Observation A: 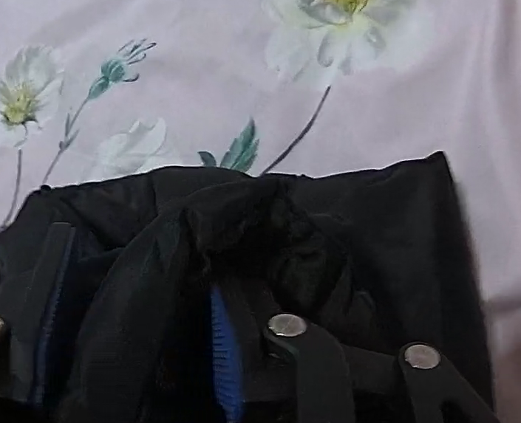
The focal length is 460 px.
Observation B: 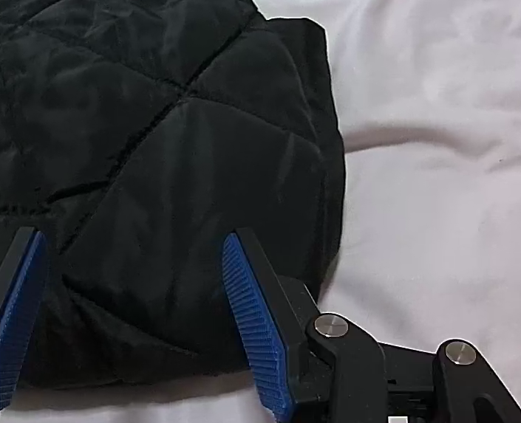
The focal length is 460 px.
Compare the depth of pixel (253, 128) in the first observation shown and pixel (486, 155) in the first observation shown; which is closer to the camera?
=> pixel (486, 155) in the first observation shown
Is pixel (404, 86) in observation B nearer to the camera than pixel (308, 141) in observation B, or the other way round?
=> pixel (308, 141) in observation B
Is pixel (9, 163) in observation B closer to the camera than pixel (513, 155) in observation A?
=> yes
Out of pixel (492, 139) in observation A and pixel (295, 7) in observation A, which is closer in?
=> pixel (492, 139) in observation A
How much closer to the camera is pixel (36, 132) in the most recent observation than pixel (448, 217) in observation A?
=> 26 mm
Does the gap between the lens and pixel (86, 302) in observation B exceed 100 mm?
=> yes
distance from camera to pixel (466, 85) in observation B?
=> around 282 mm
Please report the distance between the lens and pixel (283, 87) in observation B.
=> around 196 mm
